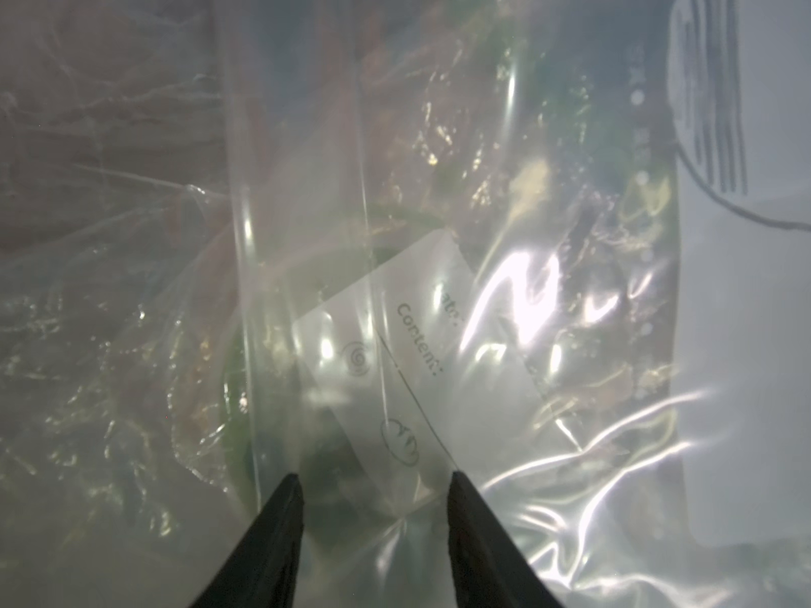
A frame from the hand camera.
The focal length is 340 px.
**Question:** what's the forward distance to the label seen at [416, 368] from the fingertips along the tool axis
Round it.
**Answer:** 0.02 metres

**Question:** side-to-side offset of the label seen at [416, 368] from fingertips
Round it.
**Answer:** right 0.01 metres

